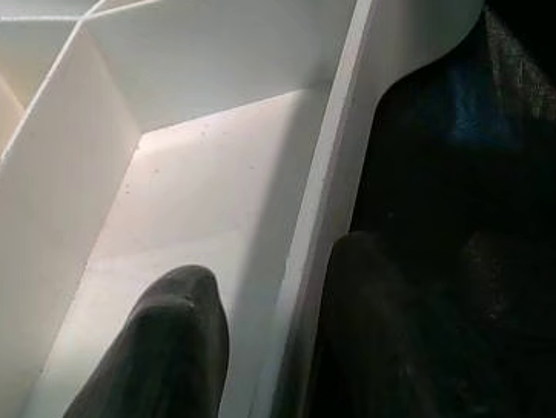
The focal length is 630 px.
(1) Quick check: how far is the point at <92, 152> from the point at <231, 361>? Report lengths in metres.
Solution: 0.056
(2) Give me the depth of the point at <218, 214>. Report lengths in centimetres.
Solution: 13.2
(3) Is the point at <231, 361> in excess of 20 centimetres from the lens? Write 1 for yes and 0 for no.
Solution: 0
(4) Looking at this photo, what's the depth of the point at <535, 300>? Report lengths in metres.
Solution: 0.107
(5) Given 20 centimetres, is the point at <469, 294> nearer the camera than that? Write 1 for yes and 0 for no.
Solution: 1
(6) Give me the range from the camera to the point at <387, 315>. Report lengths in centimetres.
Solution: 7.5
